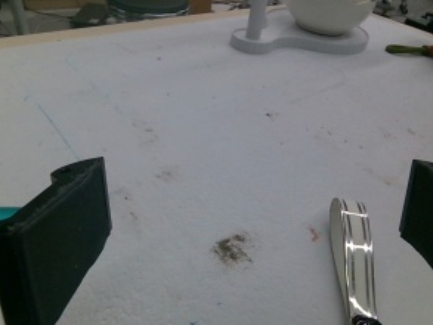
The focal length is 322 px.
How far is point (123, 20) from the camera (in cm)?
114.6
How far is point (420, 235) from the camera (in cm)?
8.7
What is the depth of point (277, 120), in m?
0.305
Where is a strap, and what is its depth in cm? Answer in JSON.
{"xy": [353, 259], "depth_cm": 17.7}
